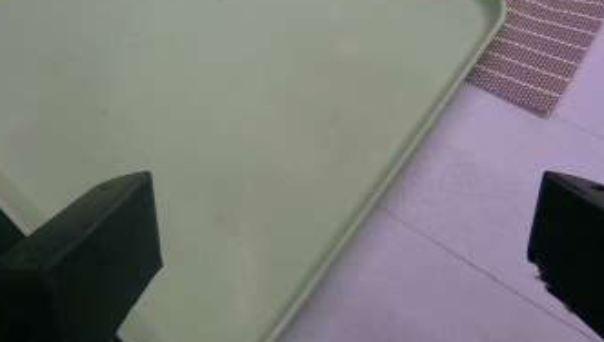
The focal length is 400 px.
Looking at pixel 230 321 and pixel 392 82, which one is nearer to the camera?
pixel 230 321

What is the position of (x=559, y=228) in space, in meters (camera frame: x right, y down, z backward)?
(0.057, 0.013, -0.086)

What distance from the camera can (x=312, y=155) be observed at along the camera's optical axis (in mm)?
201

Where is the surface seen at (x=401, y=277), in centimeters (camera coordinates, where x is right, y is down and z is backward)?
(4.3, 4.6, -17.2)

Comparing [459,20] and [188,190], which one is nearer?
[188,190]

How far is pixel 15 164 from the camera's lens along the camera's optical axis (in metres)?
0.221

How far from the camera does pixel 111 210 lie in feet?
0.243

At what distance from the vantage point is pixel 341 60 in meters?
0.227

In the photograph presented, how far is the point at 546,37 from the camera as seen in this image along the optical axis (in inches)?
8.68

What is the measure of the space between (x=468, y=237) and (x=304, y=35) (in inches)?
5.83

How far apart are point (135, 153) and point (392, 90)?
0.143 m

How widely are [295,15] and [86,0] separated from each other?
15.6 cm

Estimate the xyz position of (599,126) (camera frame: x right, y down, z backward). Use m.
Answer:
(0.148, -0.022, -0.193)

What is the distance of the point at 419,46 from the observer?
22.5cm

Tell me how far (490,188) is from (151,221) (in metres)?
0.156

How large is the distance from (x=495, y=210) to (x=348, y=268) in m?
0.073

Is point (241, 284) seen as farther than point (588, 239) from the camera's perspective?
Yes

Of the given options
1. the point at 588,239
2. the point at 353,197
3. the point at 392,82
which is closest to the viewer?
the point at 588,239

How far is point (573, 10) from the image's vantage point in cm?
22.7

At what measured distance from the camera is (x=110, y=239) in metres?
0.073

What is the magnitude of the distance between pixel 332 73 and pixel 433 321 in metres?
0.137

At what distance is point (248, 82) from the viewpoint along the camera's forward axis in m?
0.228

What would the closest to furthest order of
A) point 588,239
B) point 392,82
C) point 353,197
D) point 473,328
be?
point 588,239
point 473,328
point 353,197
point 392,82
